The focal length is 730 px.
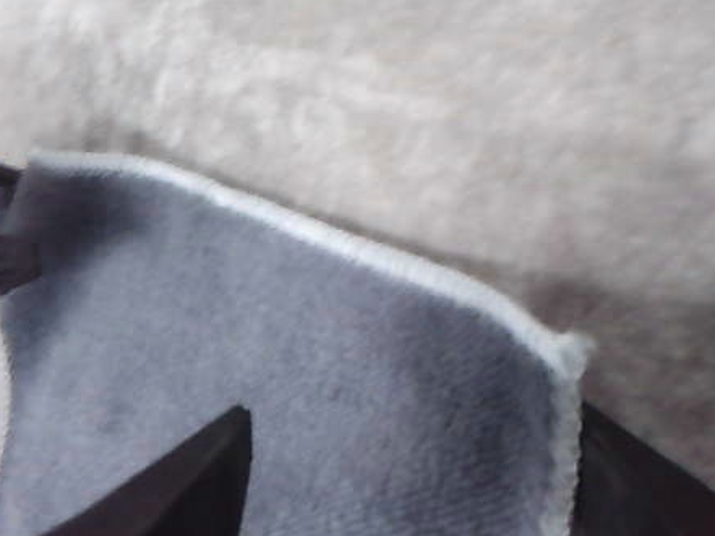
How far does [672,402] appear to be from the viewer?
0.373 feet

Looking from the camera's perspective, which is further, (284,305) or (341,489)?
(284,305)

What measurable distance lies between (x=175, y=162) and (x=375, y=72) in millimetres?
86

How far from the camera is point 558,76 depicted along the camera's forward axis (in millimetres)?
134

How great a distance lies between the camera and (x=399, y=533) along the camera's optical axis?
0.463ft

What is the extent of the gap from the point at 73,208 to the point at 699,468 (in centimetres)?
21.8

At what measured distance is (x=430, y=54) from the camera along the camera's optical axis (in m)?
0.158

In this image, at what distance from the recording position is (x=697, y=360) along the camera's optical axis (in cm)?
11.1

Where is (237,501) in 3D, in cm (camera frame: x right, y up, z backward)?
(-1.9, -3.7, -11.7)

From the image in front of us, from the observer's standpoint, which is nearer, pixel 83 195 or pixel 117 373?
pixel 117 373

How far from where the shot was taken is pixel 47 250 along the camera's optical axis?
0.270 meters

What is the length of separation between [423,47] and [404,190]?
0.032 m

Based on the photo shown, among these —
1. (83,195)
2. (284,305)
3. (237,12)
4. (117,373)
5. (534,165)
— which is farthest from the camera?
(83,195)

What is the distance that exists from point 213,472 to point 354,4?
12.0 centimetres

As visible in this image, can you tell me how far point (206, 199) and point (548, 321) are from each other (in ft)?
0.378

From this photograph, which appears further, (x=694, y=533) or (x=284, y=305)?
(x=284, y=305)

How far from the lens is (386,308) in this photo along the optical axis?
0.156 metres

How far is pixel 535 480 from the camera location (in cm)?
12.5

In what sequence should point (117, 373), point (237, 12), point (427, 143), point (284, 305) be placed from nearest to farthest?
point (427, 143)
point (284, 305)
point (237, 12)
point (117, 373)

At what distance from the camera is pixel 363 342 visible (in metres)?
0.160

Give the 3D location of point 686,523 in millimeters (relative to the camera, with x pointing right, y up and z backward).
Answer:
(38, -29, -83)

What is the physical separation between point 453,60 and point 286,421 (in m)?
0.090

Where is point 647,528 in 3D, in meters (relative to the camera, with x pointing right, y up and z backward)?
(0.036, -0.032, -0.089)
